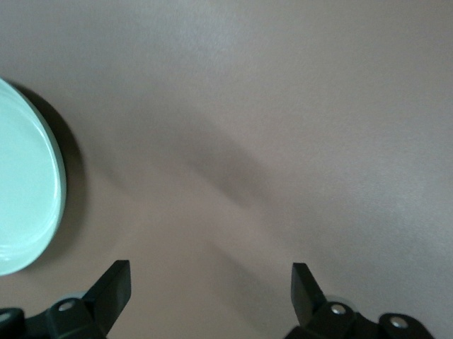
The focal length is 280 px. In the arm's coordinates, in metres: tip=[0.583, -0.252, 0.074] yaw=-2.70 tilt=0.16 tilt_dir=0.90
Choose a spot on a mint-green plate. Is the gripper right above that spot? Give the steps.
Mint-green plate: pixel (32, 167)
Going straight down, the gripper lands at: (230, 228)
Error right in the picture ≈ -0.192 m
Error up in the picture ≈ 0.054 m
Picture right, in the arm's axes = (cos(yaw), sin(yaw)) = (cos(-2.70), sin(-2.70)) = (-0.904, -0.427)
Picture up, in the arm's axes = (-sin(yaw), cos(yaw)) = (0.427, -0.904)
Move = error right × picture right + error up × picture up = -0.192 × (-0.904, -0.427) + 0.054 × (0.427, -0.904) = (0.197, 0.033) m
Target = tip + move = (0.583, -0.252) + (0.197, 0.033) = (0.780, -0.219) m
Length of the move = √(0.197² + 0.033²) = 0.200 m
Lined up (within 0.02 m)? 0.200 ≥ 0.02, so no
